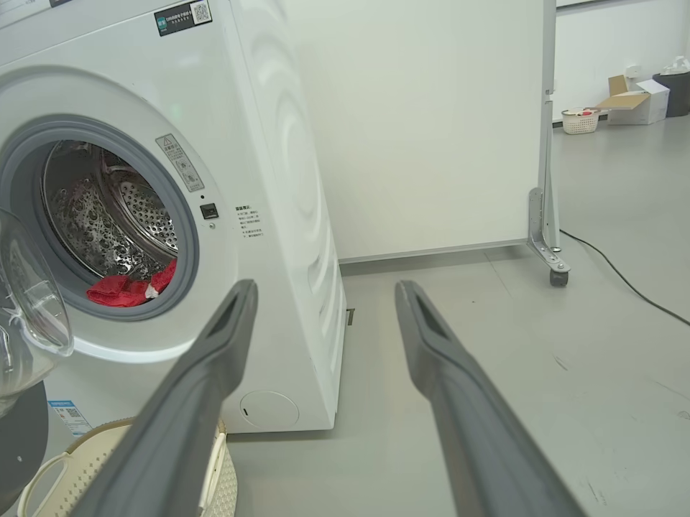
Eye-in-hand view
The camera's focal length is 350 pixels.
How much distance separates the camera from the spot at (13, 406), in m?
In this image, the depth of the spot at (13, 406) is roughly 0.341 m.

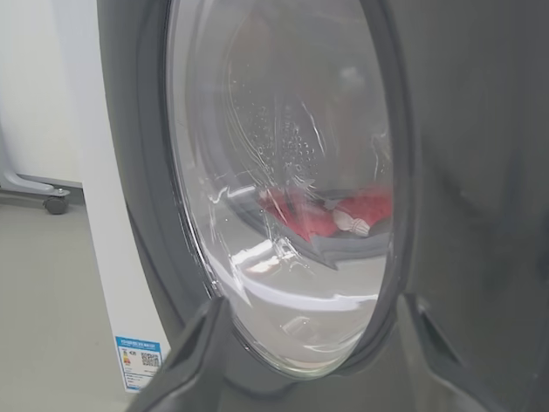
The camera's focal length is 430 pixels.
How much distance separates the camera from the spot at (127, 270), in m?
In this image, the depth of the spot at (127, 270) is roughly 0.498 m.

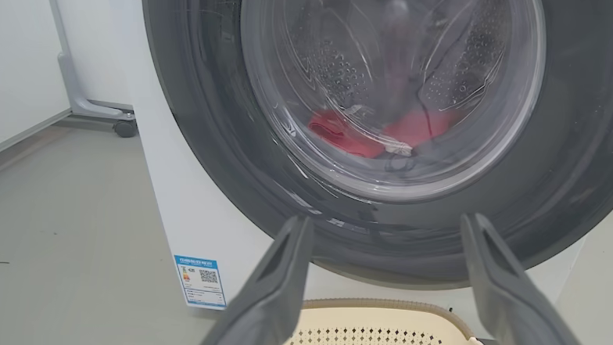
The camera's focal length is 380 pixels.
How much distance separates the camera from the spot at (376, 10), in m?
In this image, the depth of the spot at (376, 10) is roughly 0.391 m.

